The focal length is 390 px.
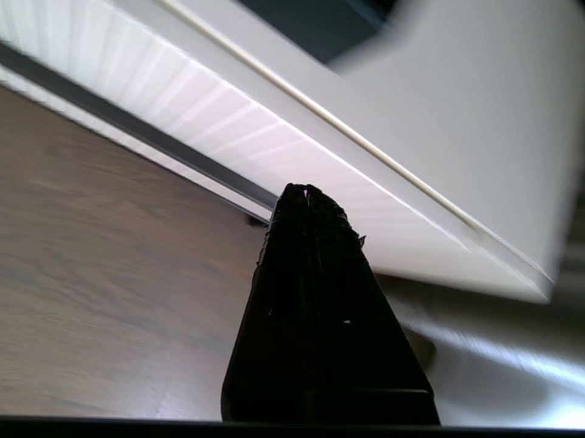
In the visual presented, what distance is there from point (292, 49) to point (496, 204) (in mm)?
246

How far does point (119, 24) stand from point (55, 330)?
48.9 centimetres

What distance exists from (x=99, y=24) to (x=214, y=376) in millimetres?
600

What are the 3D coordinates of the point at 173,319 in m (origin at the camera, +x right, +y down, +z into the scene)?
(-0.197, 0.166, 0.639)

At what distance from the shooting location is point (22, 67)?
0.31 meters

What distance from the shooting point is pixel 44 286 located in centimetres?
53.7

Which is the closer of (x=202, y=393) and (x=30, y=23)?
(x=30, y=23)

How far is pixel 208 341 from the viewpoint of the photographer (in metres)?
0.67

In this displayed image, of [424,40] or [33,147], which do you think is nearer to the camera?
[424,40]

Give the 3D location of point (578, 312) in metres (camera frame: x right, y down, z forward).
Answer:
(0.429, 0.141, 0.608)

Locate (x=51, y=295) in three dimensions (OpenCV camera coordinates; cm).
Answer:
(-34.8, 11.1, 54.3)

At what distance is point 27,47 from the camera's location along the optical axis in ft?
0.95

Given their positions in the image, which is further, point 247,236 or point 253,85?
point 247,236

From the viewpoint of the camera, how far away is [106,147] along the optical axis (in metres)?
0.58

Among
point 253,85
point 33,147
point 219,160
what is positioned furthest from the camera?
point 33,147

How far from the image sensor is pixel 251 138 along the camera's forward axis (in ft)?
1.00

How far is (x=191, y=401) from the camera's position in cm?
65.5

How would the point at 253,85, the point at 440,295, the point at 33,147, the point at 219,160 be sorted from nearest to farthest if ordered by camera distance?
the point at 253,85, the point at 219,160, the point at 33,147, the point at 440,295

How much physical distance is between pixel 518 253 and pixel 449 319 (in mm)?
397

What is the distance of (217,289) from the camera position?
68.1cm

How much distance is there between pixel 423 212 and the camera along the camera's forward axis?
333mm

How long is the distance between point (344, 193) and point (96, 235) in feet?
1.35

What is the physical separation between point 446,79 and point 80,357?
594 mm
